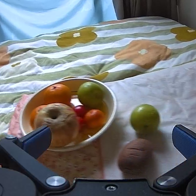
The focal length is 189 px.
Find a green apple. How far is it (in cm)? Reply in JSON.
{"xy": [144, 118], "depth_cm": 30.9}
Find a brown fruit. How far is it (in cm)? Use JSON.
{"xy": [135, 156], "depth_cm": 25.9}
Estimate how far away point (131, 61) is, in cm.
89.8
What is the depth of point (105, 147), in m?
0.317
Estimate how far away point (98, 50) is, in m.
1.025
